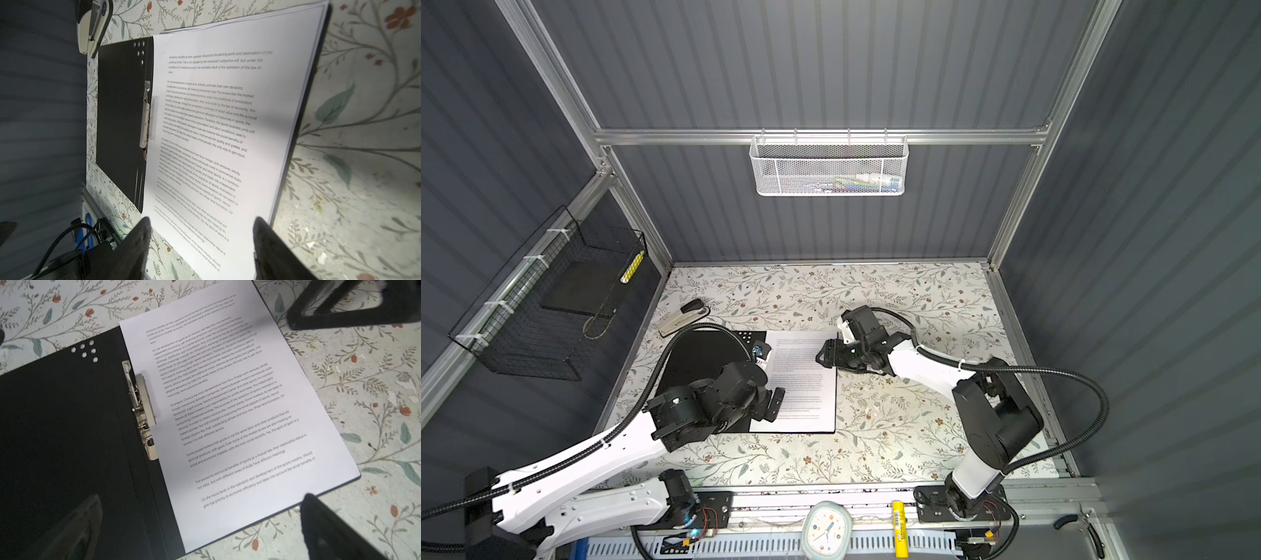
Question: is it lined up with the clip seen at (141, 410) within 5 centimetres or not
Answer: No

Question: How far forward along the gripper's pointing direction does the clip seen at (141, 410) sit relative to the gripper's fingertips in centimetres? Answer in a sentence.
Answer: The gripper's remaining advance to be level with the clip seen at (141, 410) is 17.6 centimetres.

